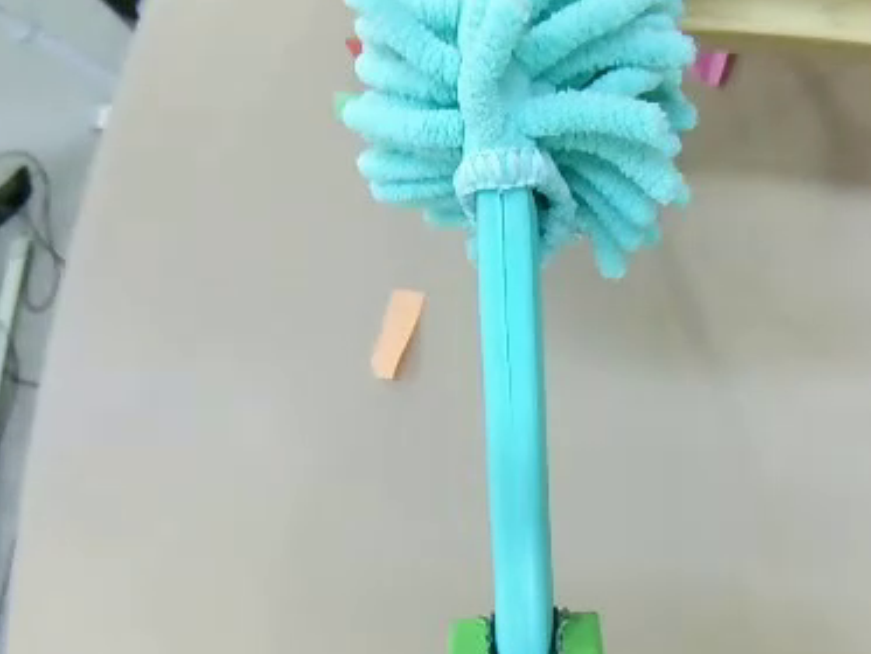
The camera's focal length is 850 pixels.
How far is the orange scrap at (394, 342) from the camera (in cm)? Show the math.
Actual size ≈ 5.0 cm
Edges: (383, 380), (411, 290)
Size in pixels = √((411 - 383)² + (380 - 290)²) = 94 px
Depth = focal length · actual size / size in pixels = 850 · 5.0 / 94 = 45.2 cm
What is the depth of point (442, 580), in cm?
42.8
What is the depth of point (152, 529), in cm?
50.5
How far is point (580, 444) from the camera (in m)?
0.409
